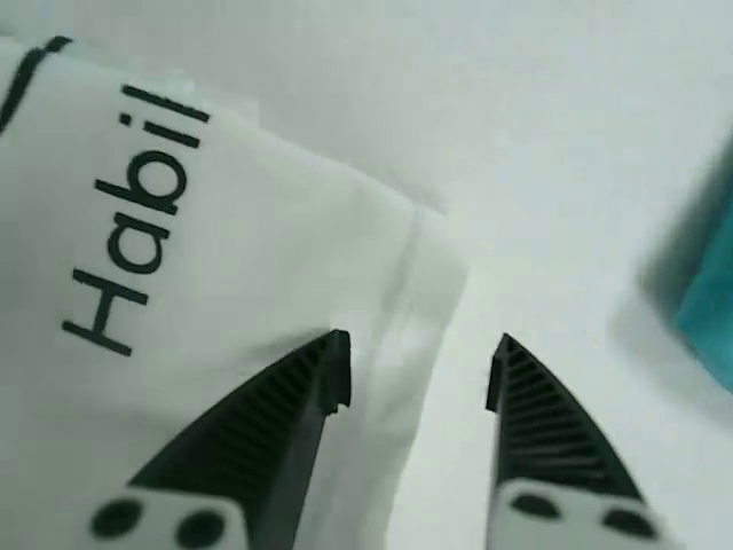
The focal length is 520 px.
> the camera and point (249, 296) less than 7.2 cm apart?
No
> Work out how far point (305, 204) is from the camera's viewpoint. (Unit: centimeters) Use a full sentence.
The camera is separated from point (305, 204) by 15.1 cm.
> Which is farther away in this picture, point (622, 49) or the white shirt @ (207, 345)? Use a full sentence.
Given point (622, 49) and the white shirt @ (207, 345), the farther one from the lens is the white shirt @ (207, 345).
> Need depth of point (431, 323) from the camera. (Unit: centimeters) Use a full sentence.
The estimated depth of point (431, 323) from the camera is 16.0 cm.
> Compute the depth of point (652, 202) in camera coordinates. (Unit: centimeters) Use a full sentence.
Point (652, 202) sits 15.0 cm from the camera.
> Next, the distance between the white shirt @ (207, 345) and point (652, 202). (Unit: centimeters) Use a full sentence.
The estimated distance from point (652, 202) to the white shirt @ (207, 345) is 13.8 cm.
> I'd like the distance from the camera to point (94, 42). (Unit: centimeters) Use a full sentence.
The estimated depth of point (94, 42) from the camera is 14.1 cm.
